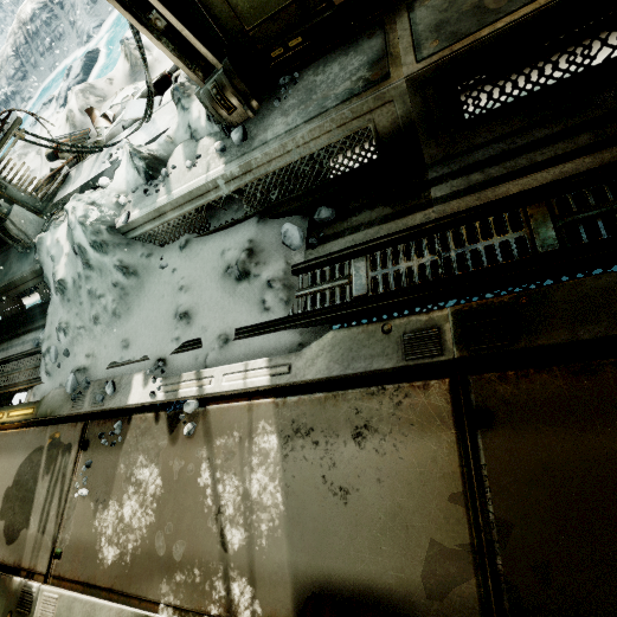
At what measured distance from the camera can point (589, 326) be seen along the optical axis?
1.92 metres

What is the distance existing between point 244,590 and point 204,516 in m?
0.56

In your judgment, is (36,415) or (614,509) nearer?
(614,509)

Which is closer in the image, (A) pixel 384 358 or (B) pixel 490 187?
(A) pixel 384 358

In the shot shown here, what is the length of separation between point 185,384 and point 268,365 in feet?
2.85

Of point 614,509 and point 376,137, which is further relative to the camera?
point 376,137

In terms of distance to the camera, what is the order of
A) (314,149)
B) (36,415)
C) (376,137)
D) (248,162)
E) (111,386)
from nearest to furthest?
(376,137), (314,149), (248,162), (111,386), (36,415)

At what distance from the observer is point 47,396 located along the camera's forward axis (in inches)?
168

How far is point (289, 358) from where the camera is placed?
108 inches

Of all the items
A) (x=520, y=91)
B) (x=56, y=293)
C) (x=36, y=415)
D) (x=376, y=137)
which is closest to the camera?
(x=520, y=91)

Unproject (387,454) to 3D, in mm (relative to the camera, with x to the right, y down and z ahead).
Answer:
(454, 846, 2169)

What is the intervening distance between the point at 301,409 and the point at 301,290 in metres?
0.93

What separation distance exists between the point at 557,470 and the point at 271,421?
1667 mm

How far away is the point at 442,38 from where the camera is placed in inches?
106

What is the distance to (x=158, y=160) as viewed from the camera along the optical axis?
4089mm

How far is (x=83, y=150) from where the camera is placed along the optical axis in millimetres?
5303

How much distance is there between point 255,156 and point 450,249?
184 cm

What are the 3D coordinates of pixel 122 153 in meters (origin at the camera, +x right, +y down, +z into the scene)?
(-2.40, -1.98, 4.89)

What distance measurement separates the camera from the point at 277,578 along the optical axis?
218 cm

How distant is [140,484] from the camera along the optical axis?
3.03 meters

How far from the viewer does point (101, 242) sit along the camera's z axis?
4096 mm

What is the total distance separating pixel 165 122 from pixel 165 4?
170 cm

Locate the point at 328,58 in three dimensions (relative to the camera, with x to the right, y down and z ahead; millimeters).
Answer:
(159, -2082, 3301)
